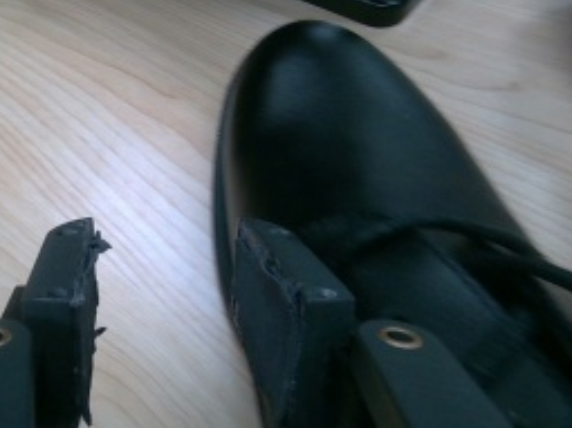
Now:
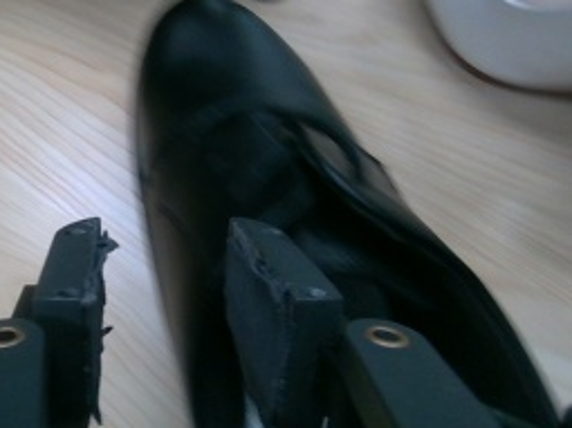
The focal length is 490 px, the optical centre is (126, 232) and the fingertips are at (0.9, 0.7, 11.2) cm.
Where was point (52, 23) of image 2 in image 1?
[116, 34]
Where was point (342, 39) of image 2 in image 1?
[480, 85]
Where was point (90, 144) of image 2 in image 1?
[156, 190]
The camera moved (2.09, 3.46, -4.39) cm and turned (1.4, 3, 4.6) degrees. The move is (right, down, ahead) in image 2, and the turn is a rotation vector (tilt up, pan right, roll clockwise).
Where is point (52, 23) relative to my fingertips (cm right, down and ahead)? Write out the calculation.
In image 1: (116, 34)
Lens distortion: small
Without the rotation = (116, 34) rotated by (-1.4, -3, -4.6) degrees = (75, 50)
Shift in y = 50 - 23 = 27 px
Pixels from centre = 50 - 232 = -182 px
Depth = (focal length * move down - pixels from centre * move ahead) / shift = (490 * 3.46 - (-182) * (-4.39)) / 27 = (1695.4 - 798.98) / 27 = 896.42 / 27 = 33.2 cm
Right of the camera ~ -5.1 cm
Down from the camera ~ -14.3 cm
From the fingertips = (right, down, depth) - fingertips = (-5.1, -14.3, 33.2) - (0.9, 0.7, 11.2) = (-6.0, -15.0, 22.0) cm
If I closed now, would that point be between the fingertips? no
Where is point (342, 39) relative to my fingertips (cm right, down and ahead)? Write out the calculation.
In image 1: (480, 85)
Lens distortion: small
Without the rotation = (480, 85) rotated by (-1.4, -3, -4.6) degrees = (428, 77)
Shift in x = 428 - 342 = 86 px
Pixels from centre = 428 - 126 = 302 px
Depth = (focal length * move right - pixels from centre * move ahead) / shift = (490 * 2.09 - 302 * (-4.39)) / 86 = (1024.1 - (-1325.78)) / 86 = 2349.88 / 86 = 27.3 cm
Right of the camera ~ 12.1 cm
Down from the camera ~ -10.9 cm
From the fingertips = (right, down, depth) - fingertips = (12.1, -10.9, 27.3) - (0.9, 0.7, 11.2) = (11.2, -11.6, 16.1) cm
If I closed now, would that point be between the fingertips? no
